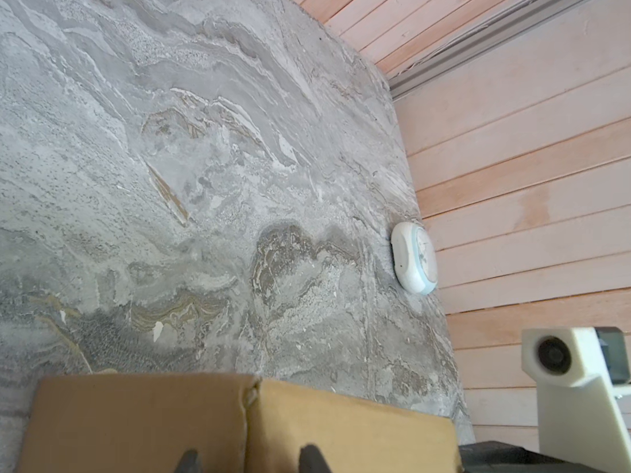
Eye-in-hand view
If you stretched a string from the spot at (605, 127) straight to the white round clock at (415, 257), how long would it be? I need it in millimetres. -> 382 millimetres
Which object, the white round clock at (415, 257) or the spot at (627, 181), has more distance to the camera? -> the spot at (627, 181)
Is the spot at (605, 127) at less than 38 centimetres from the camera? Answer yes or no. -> no
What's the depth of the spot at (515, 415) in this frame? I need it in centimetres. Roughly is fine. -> 77 centimetres
